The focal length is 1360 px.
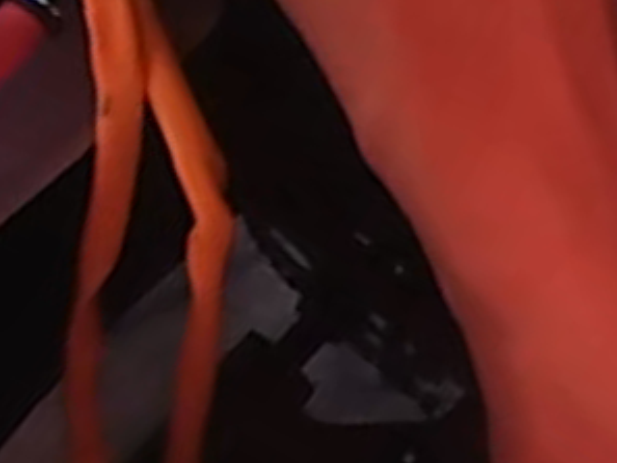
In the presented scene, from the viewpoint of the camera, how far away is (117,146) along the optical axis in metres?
0.30

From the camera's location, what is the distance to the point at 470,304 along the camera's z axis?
23.4 centimetres

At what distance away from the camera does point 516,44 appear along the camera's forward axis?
225 millimetres

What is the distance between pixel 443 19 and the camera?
222 millimetres

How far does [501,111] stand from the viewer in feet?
0.74

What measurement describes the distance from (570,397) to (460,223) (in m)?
0.03

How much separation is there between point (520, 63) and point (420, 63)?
0.67 inches

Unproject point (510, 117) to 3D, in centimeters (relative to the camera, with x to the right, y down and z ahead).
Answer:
(3.4, -1.9, 22.6)

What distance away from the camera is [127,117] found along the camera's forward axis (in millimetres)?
298

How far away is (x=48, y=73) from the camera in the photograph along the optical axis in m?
0.31

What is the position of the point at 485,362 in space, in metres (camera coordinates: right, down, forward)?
(0.031, 0.023, 0.239)

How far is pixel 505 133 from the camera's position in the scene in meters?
0.23

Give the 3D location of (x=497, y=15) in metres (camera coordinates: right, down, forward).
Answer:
(0.032, -0.036, 0.224)

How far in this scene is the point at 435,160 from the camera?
0.23 meters

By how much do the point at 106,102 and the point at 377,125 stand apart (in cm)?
8.4
